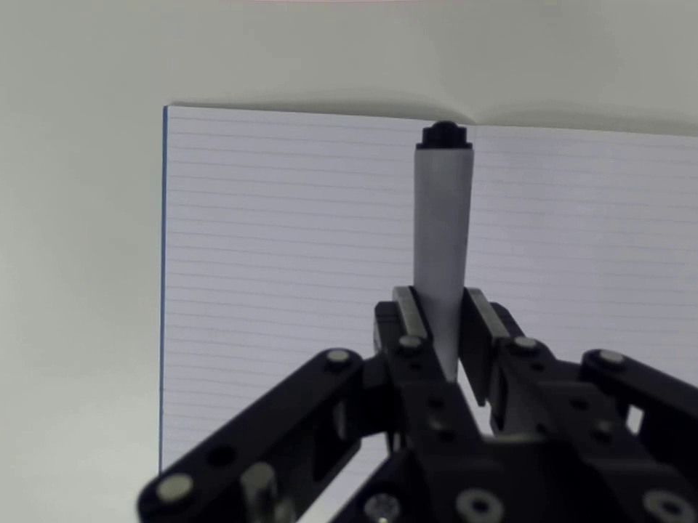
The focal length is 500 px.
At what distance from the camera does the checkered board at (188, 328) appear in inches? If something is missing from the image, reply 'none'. none
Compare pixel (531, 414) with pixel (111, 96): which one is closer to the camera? Of pixel (531, 414) and pixel (111, 96), the lower depth value goes to pixel (531, 414).
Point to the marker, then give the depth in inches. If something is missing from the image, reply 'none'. (441, 219), 6 inches
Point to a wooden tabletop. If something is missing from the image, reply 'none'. none
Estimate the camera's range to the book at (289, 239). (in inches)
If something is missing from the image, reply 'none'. The distance between the lens and the book at (289, 239) is 11 inches.
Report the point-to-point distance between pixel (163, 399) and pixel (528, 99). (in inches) The distance of pixel (163, 399) from pixel (528, 99) is about 11 inches.
